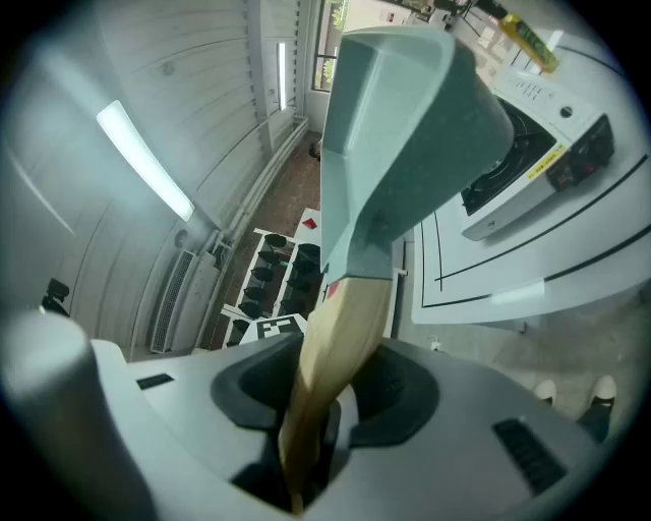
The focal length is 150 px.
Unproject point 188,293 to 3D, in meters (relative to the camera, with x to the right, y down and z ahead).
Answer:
(-1.747, 0.448, 1.561)

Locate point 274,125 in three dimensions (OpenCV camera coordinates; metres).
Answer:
(-1.138, -2.959, 2.698)

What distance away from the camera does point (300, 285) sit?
1.672 meters

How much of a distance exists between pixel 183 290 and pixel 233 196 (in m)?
1.736

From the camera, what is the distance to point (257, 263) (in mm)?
1734

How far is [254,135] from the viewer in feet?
7.527

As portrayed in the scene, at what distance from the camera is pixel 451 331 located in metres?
0.969

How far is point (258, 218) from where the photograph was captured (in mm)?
2670

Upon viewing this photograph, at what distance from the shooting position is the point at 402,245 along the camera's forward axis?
220.3 centimetres

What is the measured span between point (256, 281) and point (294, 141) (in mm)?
3478

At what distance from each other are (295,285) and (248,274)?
0.562 meters

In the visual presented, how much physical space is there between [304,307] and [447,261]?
1520mm

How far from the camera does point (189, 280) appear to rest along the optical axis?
159.9cm

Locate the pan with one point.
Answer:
[407,133]

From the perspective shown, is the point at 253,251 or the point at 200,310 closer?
the point at 200,310

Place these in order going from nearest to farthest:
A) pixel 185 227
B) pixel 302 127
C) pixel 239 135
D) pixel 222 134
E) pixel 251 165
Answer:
pixel 185 227 < pixel 222 134 < pixel 239 135 < pixel 251 165 < pixel 302 127

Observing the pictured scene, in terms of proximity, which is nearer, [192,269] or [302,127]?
[192,269]

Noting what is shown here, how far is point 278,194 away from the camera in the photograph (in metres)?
2.904
